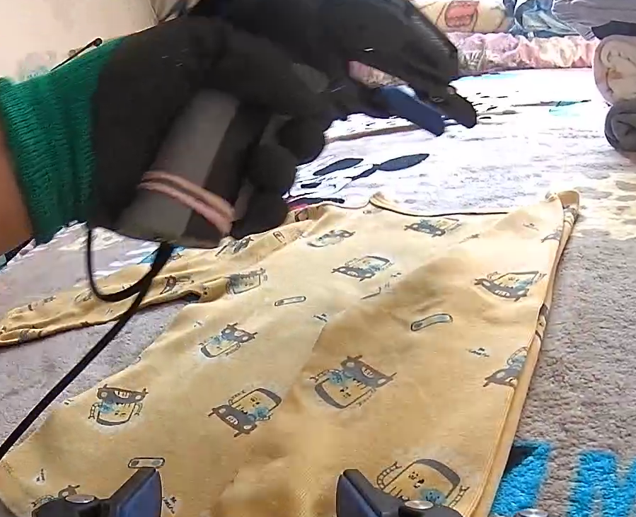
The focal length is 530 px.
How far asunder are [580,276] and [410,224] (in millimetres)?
132

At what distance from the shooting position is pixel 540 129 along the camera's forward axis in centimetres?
54.3

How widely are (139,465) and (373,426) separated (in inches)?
4.00

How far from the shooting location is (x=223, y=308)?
31.5 centimetres

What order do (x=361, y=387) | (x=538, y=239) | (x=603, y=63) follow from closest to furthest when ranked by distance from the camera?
(x=361, y=387) < (x=538, y=239) < (x=603, y=63)

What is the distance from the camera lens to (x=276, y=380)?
232 millimetres

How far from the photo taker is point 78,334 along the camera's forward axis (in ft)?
1.172

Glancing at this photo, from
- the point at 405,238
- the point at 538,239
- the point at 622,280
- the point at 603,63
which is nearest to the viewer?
the point at 622,280

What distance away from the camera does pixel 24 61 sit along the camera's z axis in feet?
5.624

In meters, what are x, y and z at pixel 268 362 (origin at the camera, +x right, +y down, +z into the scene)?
(-0.023, 0.049, 0.248)

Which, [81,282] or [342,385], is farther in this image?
[81,282]

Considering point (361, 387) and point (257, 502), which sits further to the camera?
point (361, 387)

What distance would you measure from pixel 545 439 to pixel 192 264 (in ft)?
1.002

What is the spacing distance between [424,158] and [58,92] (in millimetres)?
421

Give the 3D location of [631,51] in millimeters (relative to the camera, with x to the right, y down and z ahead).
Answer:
(287, -199, 394)

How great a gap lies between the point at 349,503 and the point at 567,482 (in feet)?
0.271

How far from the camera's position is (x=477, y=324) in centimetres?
22.1

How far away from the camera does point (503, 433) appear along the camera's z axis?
165 millimetres

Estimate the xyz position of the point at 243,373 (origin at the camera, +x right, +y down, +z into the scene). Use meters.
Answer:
(-0.035, 0.055, 0.247)

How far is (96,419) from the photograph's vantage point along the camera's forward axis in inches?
9.41

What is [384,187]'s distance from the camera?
47.5 centimetres

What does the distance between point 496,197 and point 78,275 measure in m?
0.410

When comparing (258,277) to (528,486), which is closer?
(528,486)
